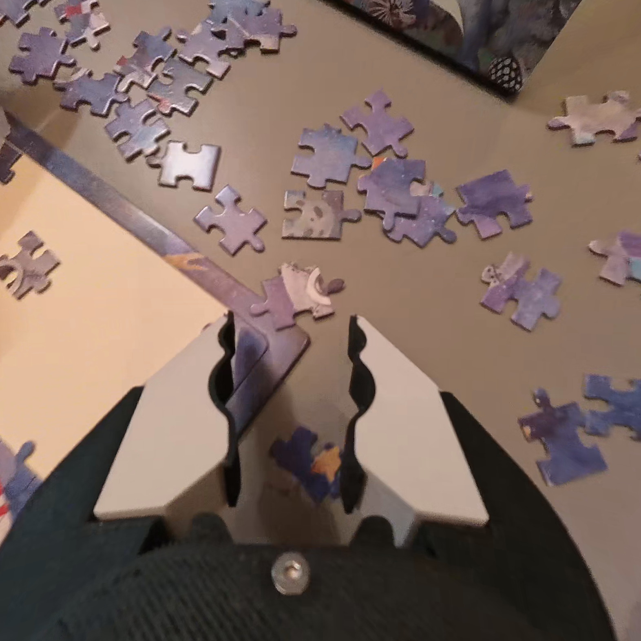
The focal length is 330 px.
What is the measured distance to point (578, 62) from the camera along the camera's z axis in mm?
202

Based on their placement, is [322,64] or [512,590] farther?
[322,64]

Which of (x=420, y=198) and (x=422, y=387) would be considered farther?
(x=420, y=198)

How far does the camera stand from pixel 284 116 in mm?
196

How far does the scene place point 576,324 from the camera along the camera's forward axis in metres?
0.17

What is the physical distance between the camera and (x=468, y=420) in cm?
8.4

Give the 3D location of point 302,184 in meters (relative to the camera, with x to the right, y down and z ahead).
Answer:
(-0.011, -0.074, 0.187)

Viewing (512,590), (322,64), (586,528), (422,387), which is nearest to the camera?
(512,590)

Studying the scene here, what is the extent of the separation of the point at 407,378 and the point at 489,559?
0.158ft

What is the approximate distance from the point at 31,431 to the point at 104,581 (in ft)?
0.54

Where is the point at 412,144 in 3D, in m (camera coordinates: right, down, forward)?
(0.049, -0.094, 0.192)

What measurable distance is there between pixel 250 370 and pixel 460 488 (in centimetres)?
11.6

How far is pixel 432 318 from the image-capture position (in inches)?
6.72

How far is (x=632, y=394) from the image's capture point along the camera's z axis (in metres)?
0.16

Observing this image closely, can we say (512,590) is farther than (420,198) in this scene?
No

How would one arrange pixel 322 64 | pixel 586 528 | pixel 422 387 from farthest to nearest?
pixel 322 64, pixel 586 528, pixel 422 387

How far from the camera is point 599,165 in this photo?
18.9 cm

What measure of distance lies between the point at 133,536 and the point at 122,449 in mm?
21

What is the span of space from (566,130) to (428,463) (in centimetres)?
20.7

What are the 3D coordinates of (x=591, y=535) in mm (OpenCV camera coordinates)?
(119, 96, 148)

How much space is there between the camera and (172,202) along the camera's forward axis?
184 millimetres

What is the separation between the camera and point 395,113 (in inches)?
7.72

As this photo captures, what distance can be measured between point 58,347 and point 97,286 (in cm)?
3.9
